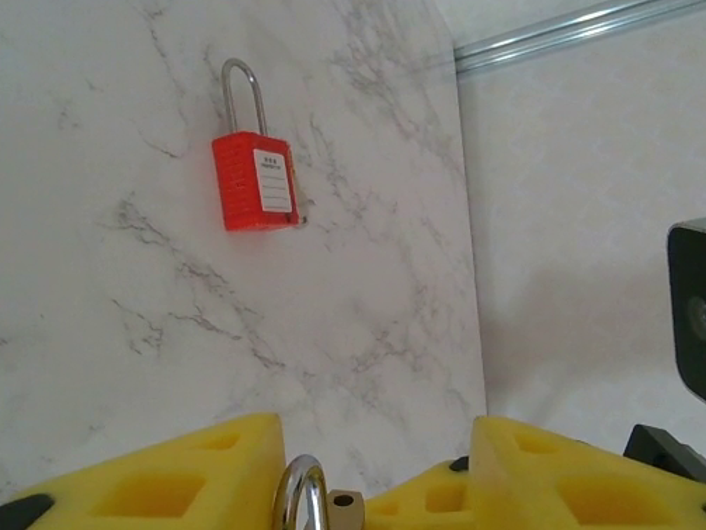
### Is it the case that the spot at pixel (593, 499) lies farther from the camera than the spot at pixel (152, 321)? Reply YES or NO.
NO

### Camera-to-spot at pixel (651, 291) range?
26.2 inches

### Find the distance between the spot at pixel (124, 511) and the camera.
2.8 inches

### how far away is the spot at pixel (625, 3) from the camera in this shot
28.6 inches

